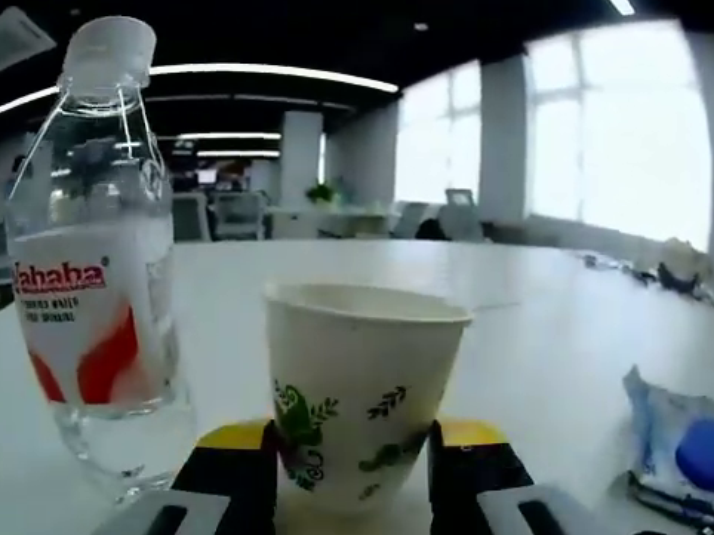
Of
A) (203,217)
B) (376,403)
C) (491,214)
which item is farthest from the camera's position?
(491,214)

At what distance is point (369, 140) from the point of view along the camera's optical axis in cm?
529.8

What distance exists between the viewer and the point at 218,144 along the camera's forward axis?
17.240 ft

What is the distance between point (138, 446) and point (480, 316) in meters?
0.35

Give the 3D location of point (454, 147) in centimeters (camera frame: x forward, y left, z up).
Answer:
(345.5, -116.6, 144.2)

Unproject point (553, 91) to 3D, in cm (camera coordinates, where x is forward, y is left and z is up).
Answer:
(208.8, -176.8, 160.4)

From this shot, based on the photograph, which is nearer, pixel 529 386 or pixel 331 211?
pixel 529 386

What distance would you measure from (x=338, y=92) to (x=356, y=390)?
18.958ft

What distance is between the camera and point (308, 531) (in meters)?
0.09

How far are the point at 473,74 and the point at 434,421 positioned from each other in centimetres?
394.2

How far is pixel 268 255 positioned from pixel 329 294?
518 mm

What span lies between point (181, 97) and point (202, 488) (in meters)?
5.50

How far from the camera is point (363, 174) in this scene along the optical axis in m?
5.56

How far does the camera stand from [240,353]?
0.743 feet

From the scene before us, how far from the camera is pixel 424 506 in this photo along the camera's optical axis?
10.2 cm

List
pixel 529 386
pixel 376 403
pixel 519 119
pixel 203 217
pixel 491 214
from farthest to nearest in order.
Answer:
pixel 491 214
pixel 519 119
pixel 203 217
pixel 529 386
pixel 376 403

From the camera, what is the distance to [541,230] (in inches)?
94.15

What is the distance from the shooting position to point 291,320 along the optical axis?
83 millimetres

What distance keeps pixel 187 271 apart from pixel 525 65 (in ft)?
10.85

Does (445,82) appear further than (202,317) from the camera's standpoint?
Yes

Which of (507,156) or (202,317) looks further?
(507,156)

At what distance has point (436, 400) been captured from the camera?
0.297 ft

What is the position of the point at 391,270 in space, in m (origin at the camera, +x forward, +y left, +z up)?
(0.554, -0.062, -0.005)
